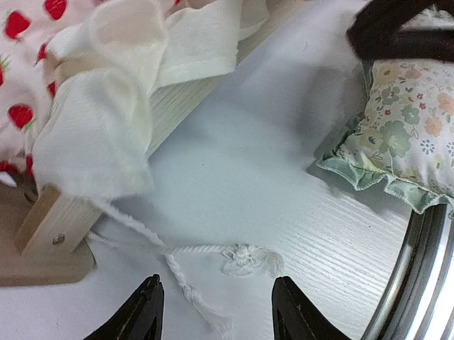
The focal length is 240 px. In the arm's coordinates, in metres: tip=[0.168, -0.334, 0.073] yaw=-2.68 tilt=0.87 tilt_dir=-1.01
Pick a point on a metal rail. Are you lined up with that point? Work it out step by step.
Metal rail: at (418, 270)
Going straight down, the gripper lands at: (231, 281)
Error right in the picture ≈ 0.148 m
Error up in the picture ≈ -0.011 m (as if seen from straight overhead; perspective puts the point's pixel above the landing spot)
Picture right, in the arm's axes = (cos(yaw), sin(yaw)) = (cos(-2.68), sin(-2.68)) = (-0.895, -0.445)
Picture up, in the arm's axes = (-sin(yaw), cos(yaw)) = (0.445, -0.895)
Move = error right · picture right + error up · picture up = 0.148 · (-0.895, -0.445) + (-0.011) · (0.445, -0.895) = (-0.137, -0.056) m
Target = tip + move = (0.168, -0.334) + (-0.137, -0.056) = (0.031, -0.390) m
Distance to move = √((-0.137)² + (-0.056)²) = 0.148 m
Lined up (within 0.02 m)? 0.148 ≥ 0.02, so no
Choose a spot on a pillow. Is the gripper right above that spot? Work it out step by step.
Pillow: at (412, 135)
Going straight down, the gripper lands at: (231, 281)
Error right in the picture ≈ 0.127 m
Error up in the picture ≈ 0.079 m
Picture right, in the arm's axes = (cos(yaw), sin(yaw)) = (cos(-2.68), sin(-2.68)) = (-0.895, -0.445)
Picture up, in the arm's axes = (-sin(yaw), cos(yaw)) = (0.445, -0.895)
Move = error right · picture right + error up · picture up = 0.127 · (-0.895, -0.445) + 0.079 · (0.445, -0.895) = (-0.079, -0.127) m
Target = tip + move = (0.168, -0.334) + (-0.079, -0.127) = (0.089, -0.461) m
Distance to move = √((-0.079)² + (-0.127)²) = 0.150 m
Lined up (within 0.02 m)? 0.150 ≥ 0.02, so no
